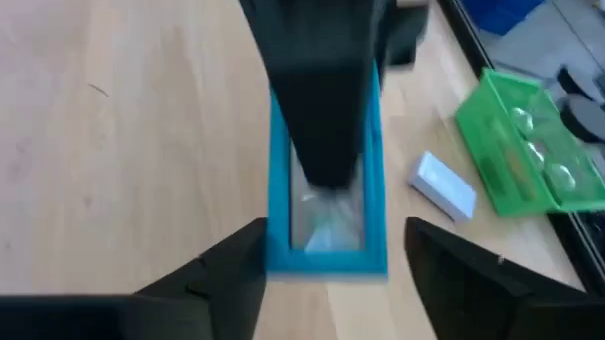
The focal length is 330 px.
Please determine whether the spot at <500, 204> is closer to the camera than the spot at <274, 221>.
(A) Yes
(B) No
B
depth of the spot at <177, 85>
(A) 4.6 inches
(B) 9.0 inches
B
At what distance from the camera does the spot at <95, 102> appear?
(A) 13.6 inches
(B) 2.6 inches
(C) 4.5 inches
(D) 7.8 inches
D
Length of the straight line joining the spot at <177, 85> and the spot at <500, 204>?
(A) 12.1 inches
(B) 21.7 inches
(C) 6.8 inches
A
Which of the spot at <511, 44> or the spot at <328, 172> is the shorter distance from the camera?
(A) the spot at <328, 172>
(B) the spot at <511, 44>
A
